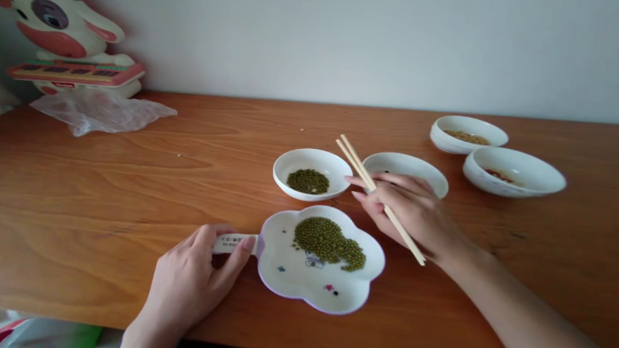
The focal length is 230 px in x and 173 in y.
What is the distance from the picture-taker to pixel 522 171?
0.46 m

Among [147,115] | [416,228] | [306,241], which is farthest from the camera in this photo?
[147,115]

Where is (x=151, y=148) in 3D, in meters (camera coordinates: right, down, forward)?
(-0.310, -0.066, 0.395)

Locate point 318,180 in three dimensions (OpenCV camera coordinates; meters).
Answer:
(0.011, 0.014, 0.396)

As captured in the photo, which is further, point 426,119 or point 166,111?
point 426,119

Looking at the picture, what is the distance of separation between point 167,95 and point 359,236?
616 millimetres

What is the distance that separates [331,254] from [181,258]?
0.18m

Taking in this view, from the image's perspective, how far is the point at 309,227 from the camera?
337 millimetres

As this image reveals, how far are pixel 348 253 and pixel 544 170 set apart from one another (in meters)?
0.37

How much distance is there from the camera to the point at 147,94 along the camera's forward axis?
1.705 ft

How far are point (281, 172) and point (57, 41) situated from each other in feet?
1.95

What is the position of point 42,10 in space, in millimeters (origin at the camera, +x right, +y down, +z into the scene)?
(-486, -397, 291)

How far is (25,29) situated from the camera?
319 mm

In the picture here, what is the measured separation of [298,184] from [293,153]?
2.71 inches

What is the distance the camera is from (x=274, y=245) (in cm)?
31.0

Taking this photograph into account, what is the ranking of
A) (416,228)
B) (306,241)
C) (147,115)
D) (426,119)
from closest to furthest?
(416,228), (306,241), (147,115), (426,119)

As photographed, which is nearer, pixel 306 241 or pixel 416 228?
pixel 416 228

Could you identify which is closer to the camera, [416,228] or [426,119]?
[416,228]

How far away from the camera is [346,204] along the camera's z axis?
384 millimetres

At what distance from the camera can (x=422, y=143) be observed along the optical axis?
52.9 cm

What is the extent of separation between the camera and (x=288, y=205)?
36.8 centimetres

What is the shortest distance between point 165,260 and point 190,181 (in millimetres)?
164

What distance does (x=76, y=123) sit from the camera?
33.4 cm
